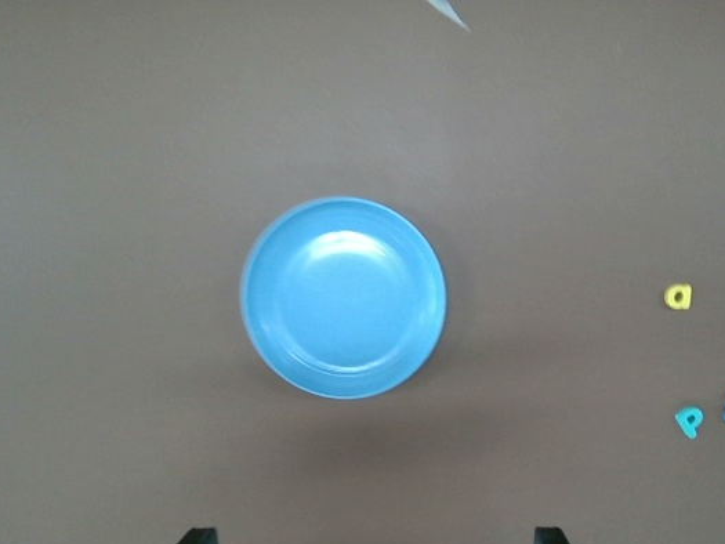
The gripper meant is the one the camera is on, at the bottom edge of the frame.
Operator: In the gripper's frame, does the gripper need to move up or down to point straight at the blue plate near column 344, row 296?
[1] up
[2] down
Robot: [1]
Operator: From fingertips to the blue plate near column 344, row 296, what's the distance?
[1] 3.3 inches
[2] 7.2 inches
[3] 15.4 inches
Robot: [3]
